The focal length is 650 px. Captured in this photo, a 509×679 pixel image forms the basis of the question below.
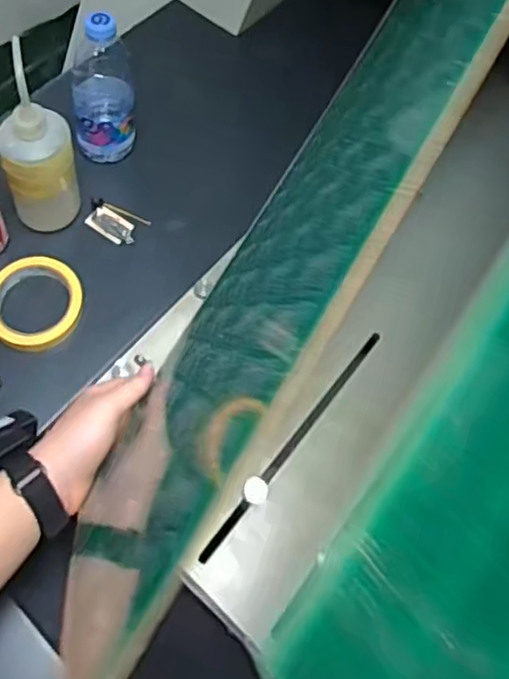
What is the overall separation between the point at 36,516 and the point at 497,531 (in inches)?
12.35

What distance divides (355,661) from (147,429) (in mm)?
236

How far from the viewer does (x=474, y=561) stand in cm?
43.8

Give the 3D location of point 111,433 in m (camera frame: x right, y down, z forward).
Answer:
(-0.117, 0.070, 0.539)

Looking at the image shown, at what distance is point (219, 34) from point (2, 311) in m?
0.491

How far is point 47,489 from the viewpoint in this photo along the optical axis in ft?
1.684

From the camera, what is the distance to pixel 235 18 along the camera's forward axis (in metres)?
0.842

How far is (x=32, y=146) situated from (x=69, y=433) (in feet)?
0.914

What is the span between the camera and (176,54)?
78.6cm

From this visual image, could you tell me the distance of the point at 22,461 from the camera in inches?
20.18

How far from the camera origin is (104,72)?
0.622 m

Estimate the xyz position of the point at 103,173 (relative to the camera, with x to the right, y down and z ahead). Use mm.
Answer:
(-188, -206, 759)

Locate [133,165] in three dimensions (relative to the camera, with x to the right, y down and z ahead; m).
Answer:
(-0.156, -0.224, 0.791)

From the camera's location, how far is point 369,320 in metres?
0.700

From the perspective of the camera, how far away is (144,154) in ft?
2.613

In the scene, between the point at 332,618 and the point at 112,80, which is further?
the point at 112,80

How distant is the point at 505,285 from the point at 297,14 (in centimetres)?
69.1

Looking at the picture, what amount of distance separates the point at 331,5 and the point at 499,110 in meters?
0.332

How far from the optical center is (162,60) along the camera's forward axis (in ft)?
2.534
